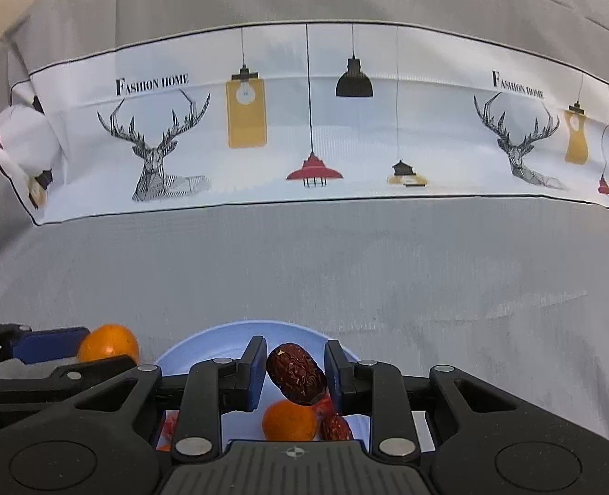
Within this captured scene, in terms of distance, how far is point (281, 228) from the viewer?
0.419 meters

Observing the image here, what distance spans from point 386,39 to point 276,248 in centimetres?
36.8

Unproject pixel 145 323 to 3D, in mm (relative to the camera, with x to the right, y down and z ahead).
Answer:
(-159, 75, 314)

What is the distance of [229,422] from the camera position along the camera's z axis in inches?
9.39

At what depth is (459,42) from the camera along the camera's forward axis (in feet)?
1.471

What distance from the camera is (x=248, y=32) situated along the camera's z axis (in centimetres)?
45.6

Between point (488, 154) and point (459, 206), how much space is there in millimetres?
170

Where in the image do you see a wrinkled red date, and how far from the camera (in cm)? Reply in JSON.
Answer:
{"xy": [296, 374], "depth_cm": 12.3}

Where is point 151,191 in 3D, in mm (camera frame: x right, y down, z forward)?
(-235, -88, 491)

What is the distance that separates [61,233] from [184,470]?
1.684 feet

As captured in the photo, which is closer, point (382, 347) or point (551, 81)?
point (382, 347)

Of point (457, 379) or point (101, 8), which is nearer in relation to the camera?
point (457, 379)

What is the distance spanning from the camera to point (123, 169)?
51.6cm

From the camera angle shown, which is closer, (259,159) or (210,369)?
(210,369)

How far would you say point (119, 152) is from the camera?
51.1 centimetres

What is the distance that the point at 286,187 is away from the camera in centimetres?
48.5

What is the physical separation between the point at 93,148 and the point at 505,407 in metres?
0.631

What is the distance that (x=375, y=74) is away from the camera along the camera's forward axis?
48.3 cm
